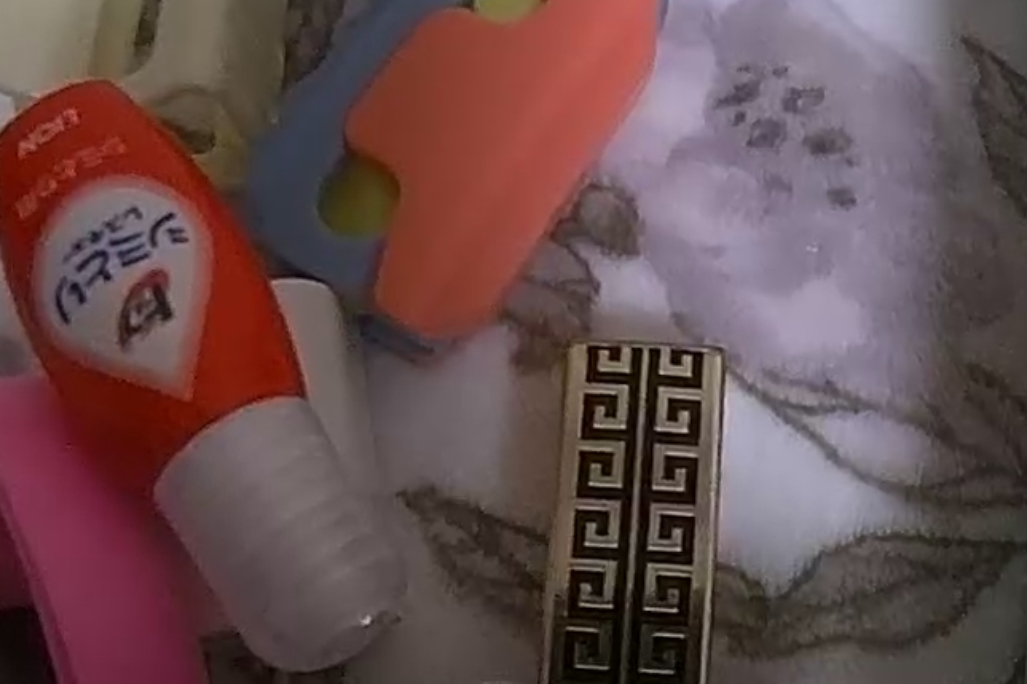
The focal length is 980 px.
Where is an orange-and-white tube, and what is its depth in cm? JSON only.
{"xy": [176, 324], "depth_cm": 9.1}
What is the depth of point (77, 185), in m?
0.09
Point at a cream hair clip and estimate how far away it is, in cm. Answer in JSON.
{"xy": [160, 21], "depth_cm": 12.0}
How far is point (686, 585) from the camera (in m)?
0.12
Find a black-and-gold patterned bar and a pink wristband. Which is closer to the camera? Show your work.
Black-and-gold patterned bar: pixel (630, 651), depth ≈ 11.6 cm
Pink wristband: pixel (80, 611), depth ≈ 8.9 cm
Comparison: 8.9 < 11.6
Closer: pink wristband
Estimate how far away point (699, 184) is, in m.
0.15
